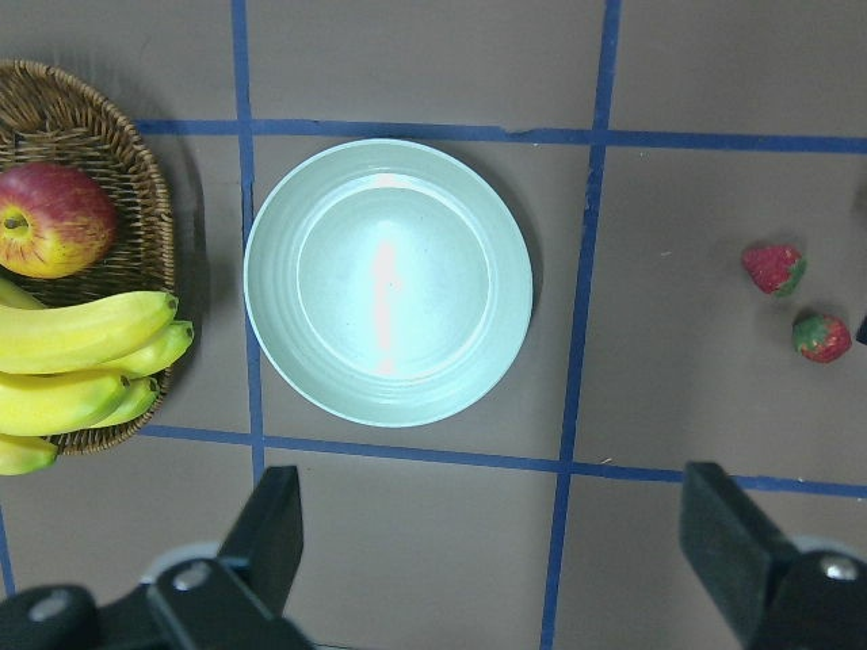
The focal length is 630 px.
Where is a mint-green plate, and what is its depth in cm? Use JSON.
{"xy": [389, 276], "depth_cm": 44.2}
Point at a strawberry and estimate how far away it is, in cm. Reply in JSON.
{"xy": [775, 267], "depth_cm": 39.2}
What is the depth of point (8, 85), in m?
0.422
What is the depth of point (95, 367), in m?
0.409
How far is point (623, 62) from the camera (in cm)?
39.6
